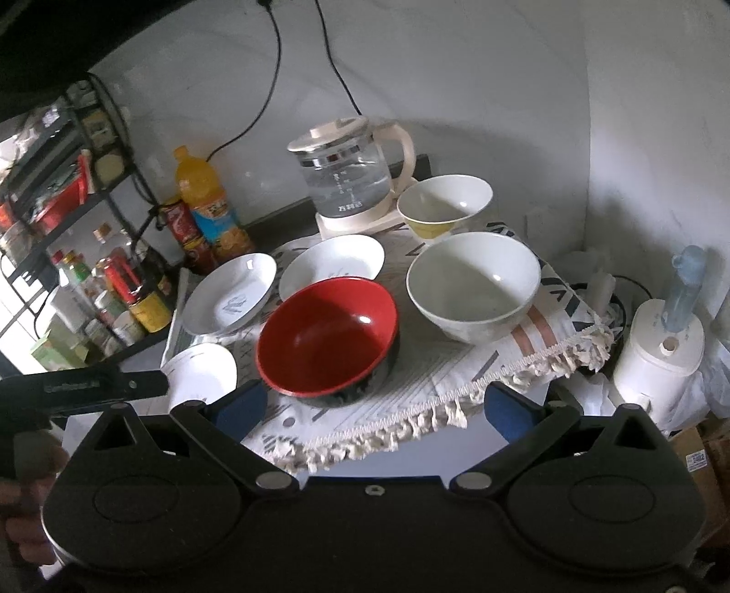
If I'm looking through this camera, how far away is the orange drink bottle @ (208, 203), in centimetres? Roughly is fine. ~56 cm
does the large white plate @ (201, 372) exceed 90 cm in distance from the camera No
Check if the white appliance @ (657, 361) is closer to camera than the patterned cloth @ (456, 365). No
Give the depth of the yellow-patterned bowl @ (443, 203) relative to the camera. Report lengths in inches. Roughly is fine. ~22 in
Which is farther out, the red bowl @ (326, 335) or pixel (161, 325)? Pixel (161, 325)
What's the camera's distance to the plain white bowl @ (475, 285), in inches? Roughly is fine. ~17 in
